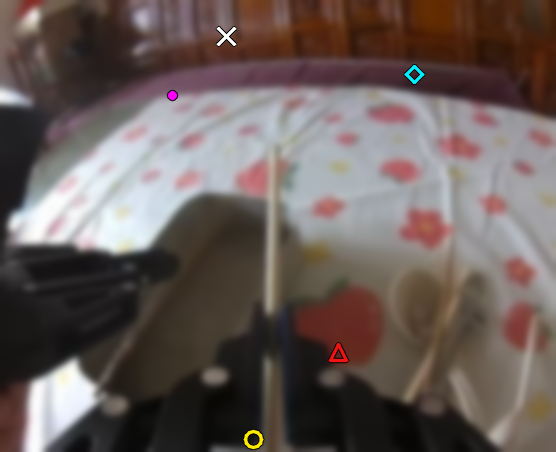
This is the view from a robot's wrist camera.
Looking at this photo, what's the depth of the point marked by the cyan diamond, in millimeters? 880 millimeters
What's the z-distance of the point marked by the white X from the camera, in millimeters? 1238 millimeters
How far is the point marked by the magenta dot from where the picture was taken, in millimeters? 1114 millimeters
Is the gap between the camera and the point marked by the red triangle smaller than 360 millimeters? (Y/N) Y
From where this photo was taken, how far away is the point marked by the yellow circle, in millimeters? 65 millimeters
